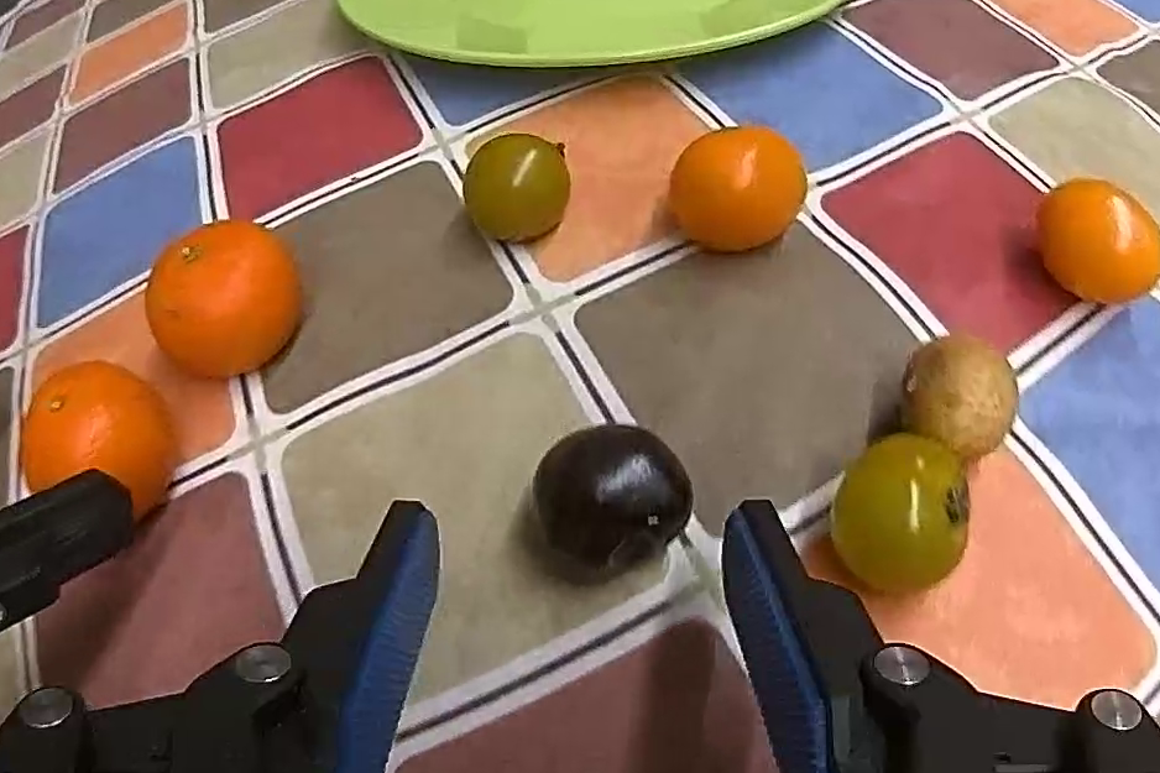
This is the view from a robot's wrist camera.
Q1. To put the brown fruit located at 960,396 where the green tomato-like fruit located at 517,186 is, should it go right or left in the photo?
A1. left

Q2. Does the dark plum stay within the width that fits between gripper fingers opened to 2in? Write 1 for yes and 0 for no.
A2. 1

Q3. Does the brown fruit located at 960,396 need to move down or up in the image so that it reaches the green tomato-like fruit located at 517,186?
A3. up

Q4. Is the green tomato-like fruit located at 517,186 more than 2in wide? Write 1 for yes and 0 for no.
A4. 0

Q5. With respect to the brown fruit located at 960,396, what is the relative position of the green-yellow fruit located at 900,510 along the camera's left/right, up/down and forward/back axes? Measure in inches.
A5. 0.7 to the left; 0.7 down; 0.5 back

